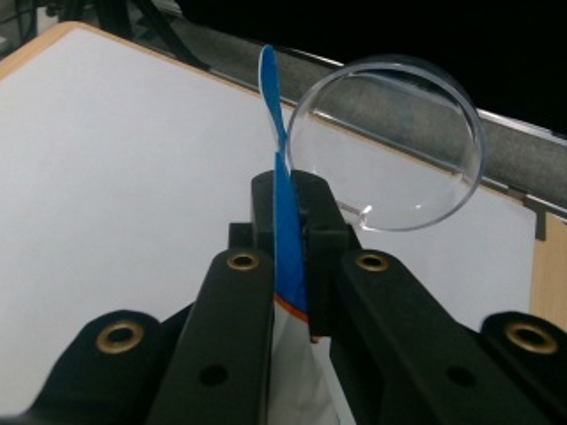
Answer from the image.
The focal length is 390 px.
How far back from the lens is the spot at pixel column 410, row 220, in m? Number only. 0.18
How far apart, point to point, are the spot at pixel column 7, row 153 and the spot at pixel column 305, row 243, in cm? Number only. 33
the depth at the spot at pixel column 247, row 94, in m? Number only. 0.39
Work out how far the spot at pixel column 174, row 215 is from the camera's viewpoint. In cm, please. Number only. 30
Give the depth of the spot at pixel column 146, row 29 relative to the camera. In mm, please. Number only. 1468
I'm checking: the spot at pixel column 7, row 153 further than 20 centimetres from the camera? yes
